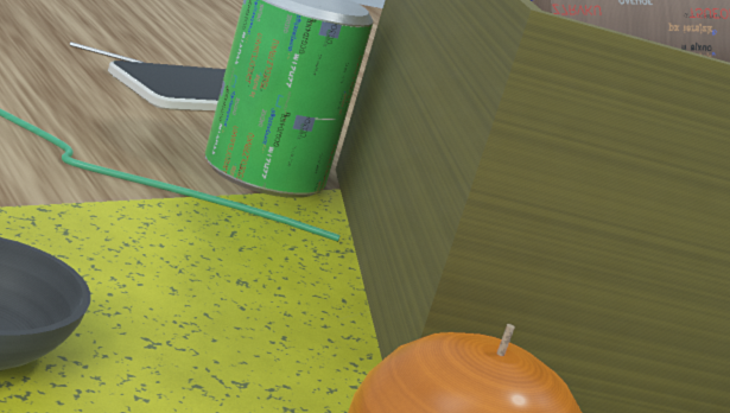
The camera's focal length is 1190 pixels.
the can near column 287, row 88 vs the point at column 407, row 399 farther:
the can near column 287, row 88
Distance (the point at column 102, row 89, the can near column 287, row 88):
7.1 inches
the point at column 102, row 89/the point at column 391, row 262 closer to camera:
the point at column 391, row 262
the point at column 107, row 21 depth (from camera):
37.4 inches
